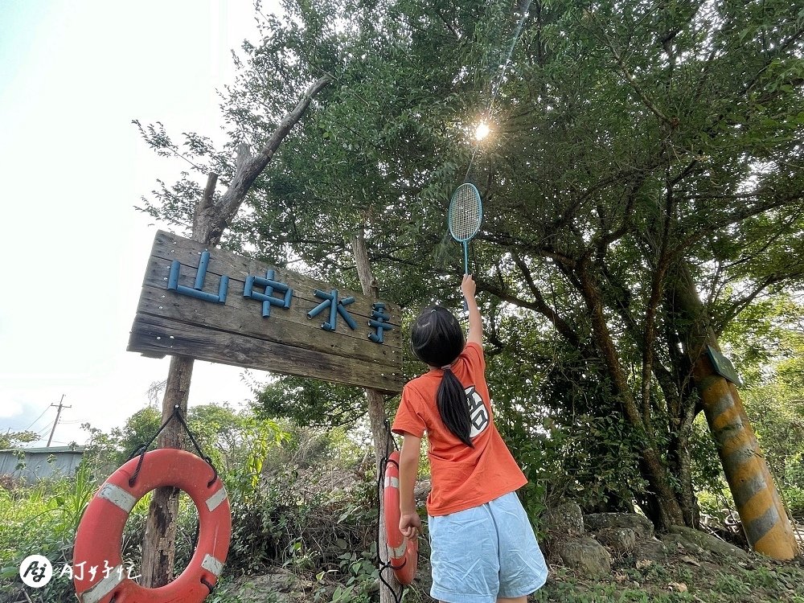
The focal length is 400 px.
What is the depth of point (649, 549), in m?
3.799
